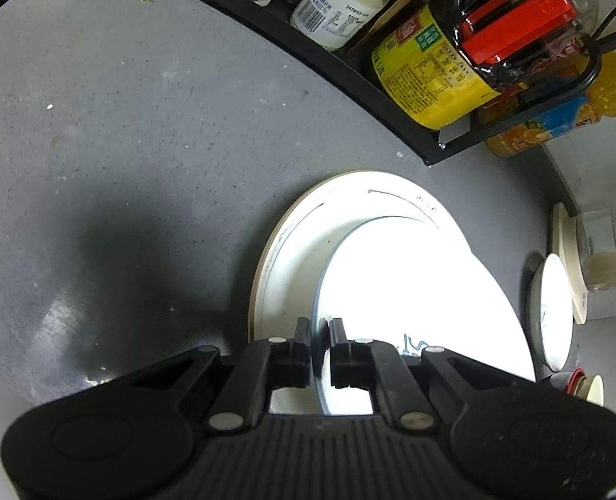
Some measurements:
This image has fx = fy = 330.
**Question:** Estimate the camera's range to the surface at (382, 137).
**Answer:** 10.5 inches.

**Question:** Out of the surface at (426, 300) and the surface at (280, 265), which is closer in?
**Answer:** The surface at (280, 265).

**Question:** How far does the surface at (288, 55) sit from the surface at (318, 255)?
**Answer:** 6.7 inches.

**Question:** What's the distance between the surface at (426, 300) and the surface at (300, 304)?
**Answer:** 3.7 inches.

